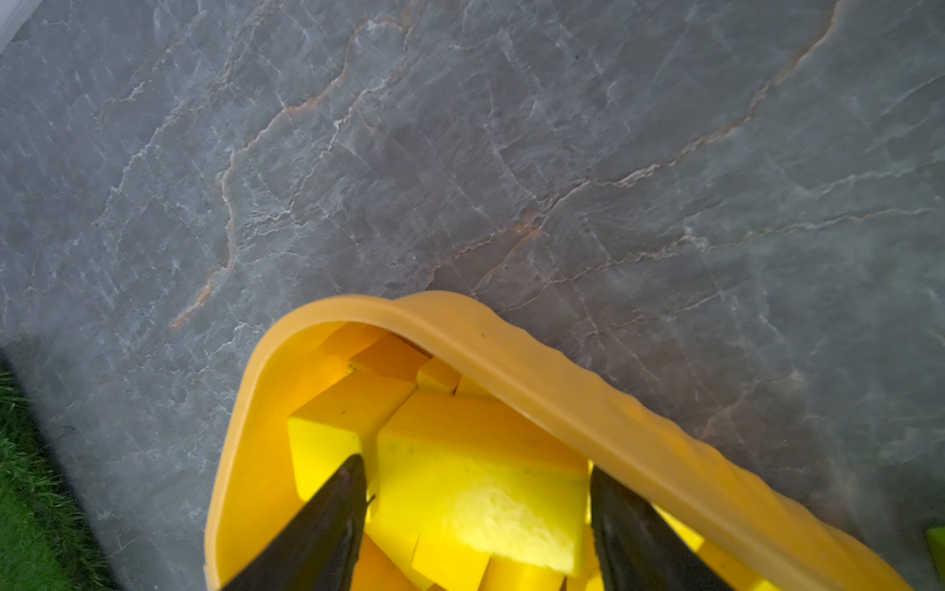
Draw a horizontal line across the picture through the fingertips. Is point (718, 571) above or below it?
below
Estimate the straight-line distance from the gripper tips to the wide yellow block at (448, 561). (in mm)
69 mm
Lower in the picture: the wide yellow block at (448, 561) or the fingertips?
the wide yellow block at (448, 561)
